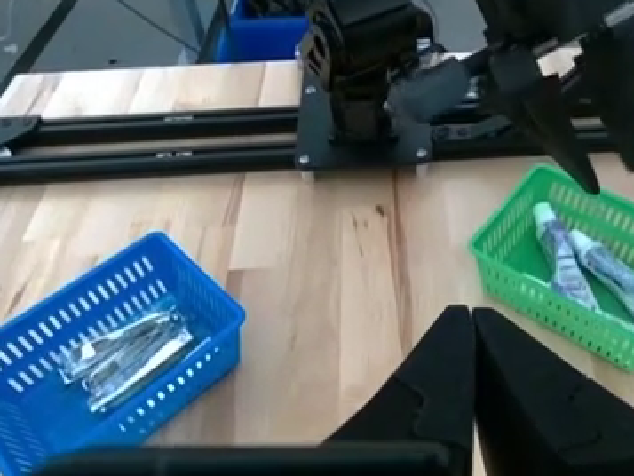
How much farther from the viewer is the spot at <13, 71> than the spot at <572, 299>? (in cm) A rough figure will do. Format: JSON
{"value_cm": 201}
How much farther from the viewer is the spot at <102, 93> than the spot at <423, 222>? (in cm) A rough figure will do. Format: JSON
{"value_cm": 18}
Find the distance between the spot at <22, 301> and the camera. (in cm) A rough figure will do. Format: JSON
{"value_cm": 50}
If I'm looking through this camera, how far away is the spot at <496, 157>? (in cm) A rough figure will do. Format: JSON
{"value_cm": 53}
Estimate the camera's range to the spot at <375, 244>. (in cm) A rough figure will do. Format: JSON
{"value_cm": 49}
